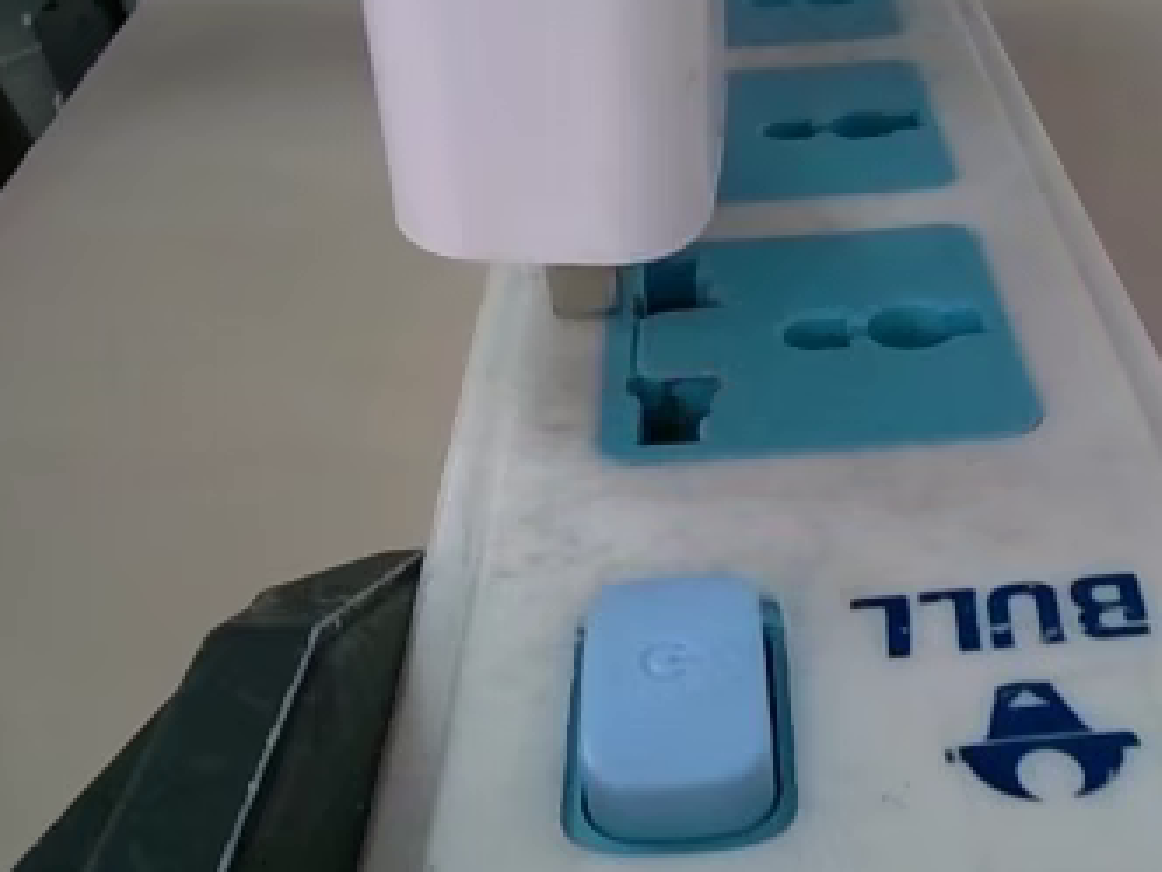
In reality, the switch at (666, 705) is 1.1 centimetres wide.
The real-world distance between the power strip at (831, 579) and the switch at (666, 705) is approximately 1.6 centimetres.
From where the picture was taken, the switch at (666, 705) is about 7.5 centimetres away.
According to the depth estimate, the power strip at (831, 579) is 8.6 centimetres from the camera.
